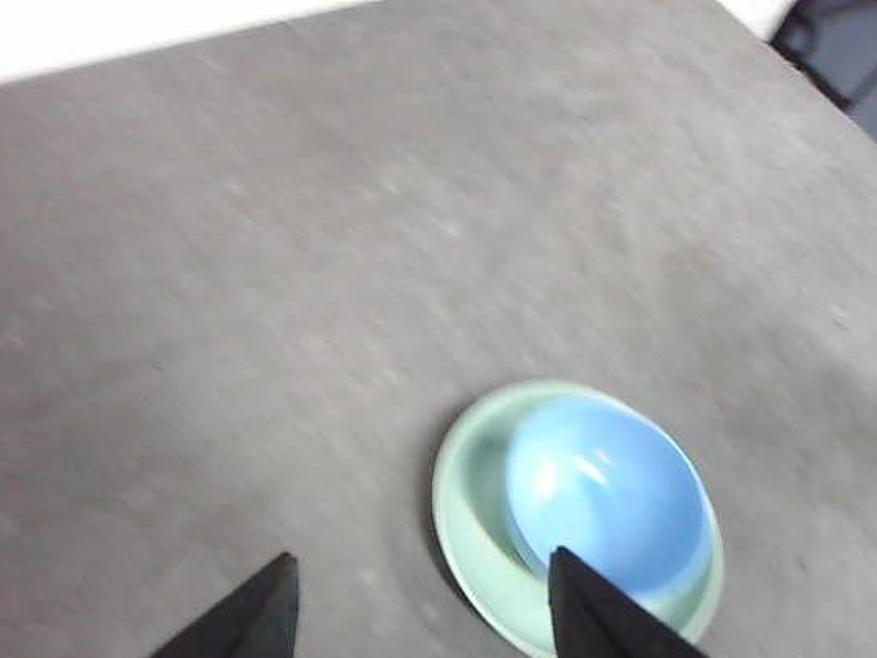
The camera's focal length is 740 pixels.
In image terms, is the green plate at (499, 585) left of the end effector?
no
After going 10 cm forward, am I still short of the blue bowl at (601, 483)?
yes
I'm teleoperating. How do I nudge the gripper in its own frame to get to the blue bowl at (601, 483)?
4.8 in to the right, 6.7 in down, 14.2 in forward
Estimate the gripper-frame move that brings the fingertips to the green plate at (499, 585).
1.8 in to the right, 8.2 in down, 11.6 in forward
